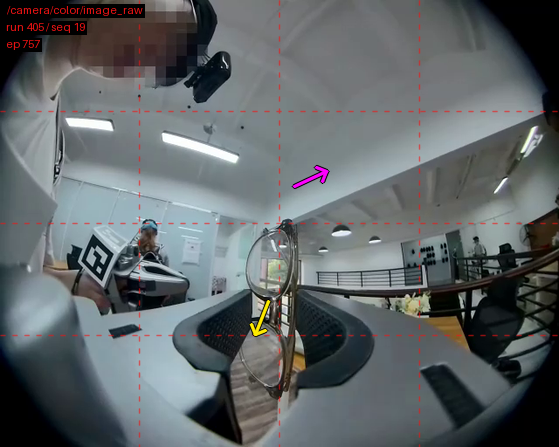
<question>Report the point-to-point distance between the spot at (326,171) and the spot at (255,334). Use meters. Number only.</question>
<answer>3.25</answer>
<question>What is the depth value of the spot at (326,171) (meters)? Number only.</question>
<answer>2.09</answer>
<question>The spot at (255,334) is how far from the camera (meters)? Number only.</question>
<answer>2.06</answer>
